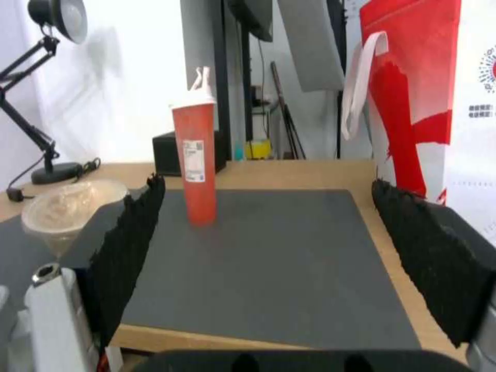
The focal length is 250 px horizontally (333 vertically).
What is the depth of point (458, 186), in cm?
31.1
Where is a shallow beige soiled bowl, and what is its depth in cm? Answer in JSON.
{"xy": [59, 212], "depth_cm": 46.3}
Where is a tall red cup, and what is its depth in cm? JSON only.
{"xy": [194, 115], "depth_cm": 44.0}
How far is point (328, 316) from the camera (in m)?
0.291
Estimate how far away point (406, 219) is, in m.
0.102
